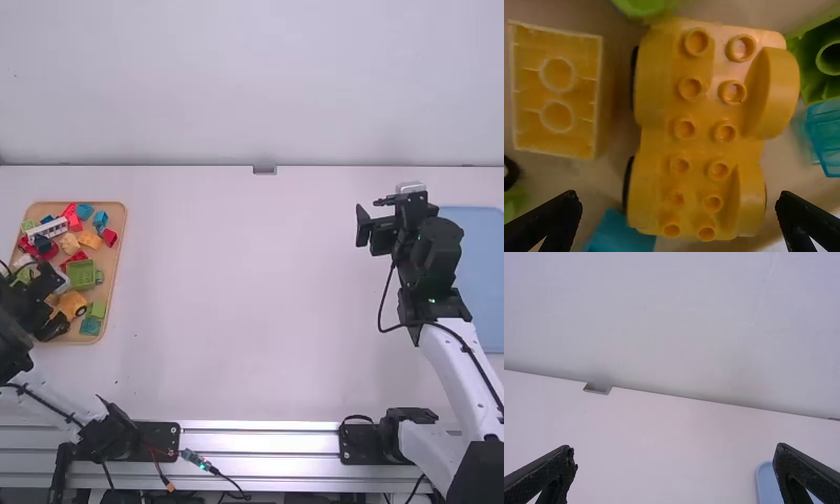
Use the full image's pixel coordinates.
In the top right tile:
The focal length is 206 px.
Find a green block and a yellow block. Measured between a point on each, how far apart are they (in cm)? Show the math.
Green block: at (819, 78), depth ≈ 9.0 cm
Yellow block: at (580, 88), depth ≈ 7.8 cm
Gap across the image ≈ 10.0 cm
Depth gap = 9.0 − 7.8 = 1.2 cm
Straight-line distance = √(gap across the image² + depth gap²) = √(10.0² + 1.2²) = 10.1 cm
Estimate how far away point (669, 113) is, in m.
0.080
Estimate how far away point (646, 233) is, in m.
0.099
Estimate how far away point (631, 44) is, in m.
0.093
